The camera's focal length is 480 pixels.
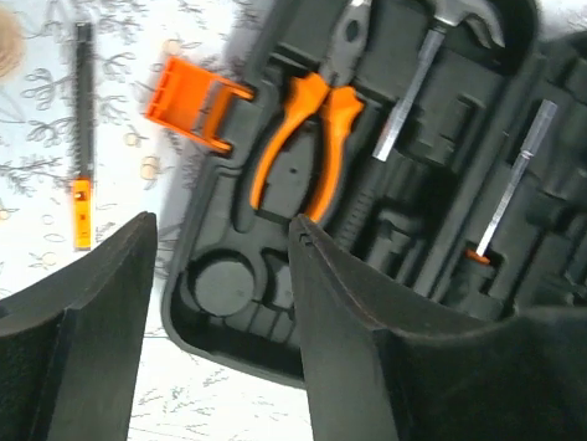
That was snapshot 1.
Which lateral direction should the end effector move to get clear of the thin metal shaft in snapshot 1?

Left

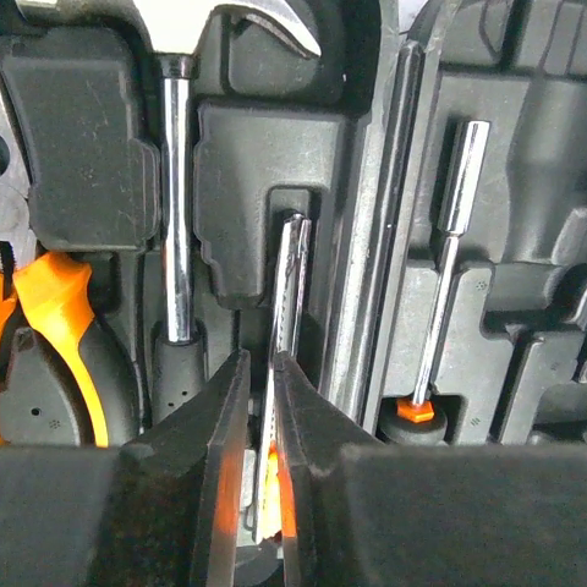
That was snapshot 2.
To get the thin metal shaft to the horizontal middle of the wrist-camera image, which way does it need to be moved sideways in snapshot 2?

Right

